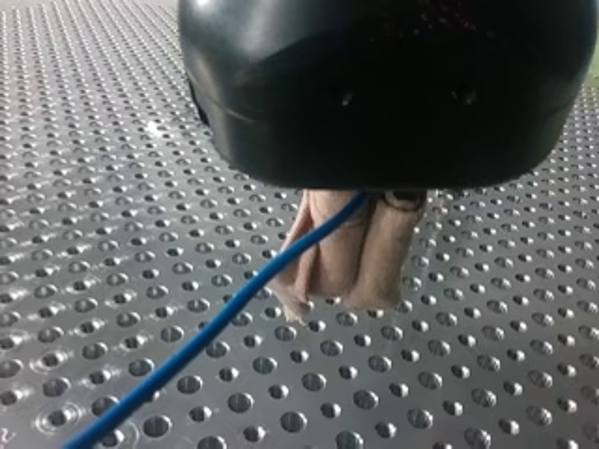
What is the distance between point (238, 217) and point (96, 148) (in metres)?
0.121

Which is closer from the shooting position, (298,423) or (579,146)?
(298,423)

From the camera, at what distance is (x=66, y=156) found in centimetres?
35.5

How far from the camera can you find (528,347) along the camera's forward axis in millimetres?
233

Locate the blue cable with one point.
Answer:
(201,345)

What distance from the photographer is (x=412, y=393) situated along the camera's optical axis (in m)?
0.206

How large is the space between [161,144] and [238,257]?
13.9 centimetres

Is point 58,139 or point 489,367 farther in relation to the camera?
point 58,139

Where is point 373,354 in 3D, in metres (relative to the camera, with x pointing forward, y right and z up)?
(0.222, 0.029, -0.051)

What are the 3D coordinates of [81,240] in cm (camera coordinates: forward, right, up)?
(27.7, -10.4, -0.8)

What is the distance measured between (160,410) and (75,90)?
1.113ft

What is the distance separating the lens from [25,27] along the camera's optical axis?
61.1cm

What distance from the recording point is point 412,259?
0.941 ft

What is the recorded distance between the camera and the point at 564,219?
0.338m

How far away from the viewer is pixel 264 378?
8.15 inches

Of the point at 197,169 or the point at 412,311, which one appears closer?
the point at 412,311

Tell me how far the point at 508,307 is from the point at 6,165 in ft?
0.942

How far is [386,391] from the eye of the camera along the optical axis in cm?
20.6
